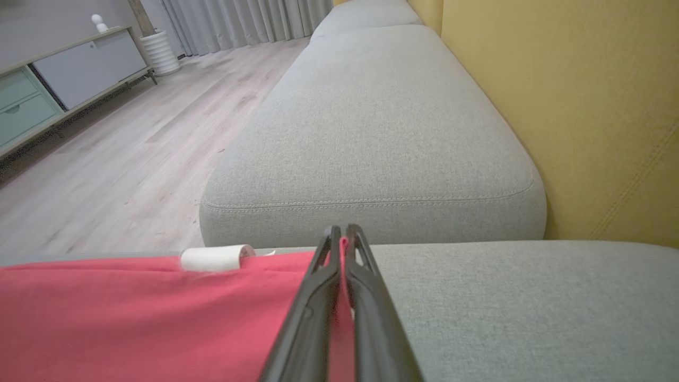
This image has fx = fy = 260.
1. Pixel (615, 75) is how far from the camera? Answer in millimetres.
270 mm.
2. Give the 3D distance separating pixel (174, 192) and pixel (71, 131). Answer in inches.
63 in.
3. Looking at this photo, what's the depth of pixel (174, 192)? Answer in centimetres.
105 cm.
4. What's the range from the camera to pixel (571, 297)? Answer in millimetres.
204 mm.
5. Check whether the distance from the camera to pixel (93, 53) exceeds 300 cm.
No.
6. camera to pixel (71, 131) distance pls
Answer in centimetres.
182 cm.
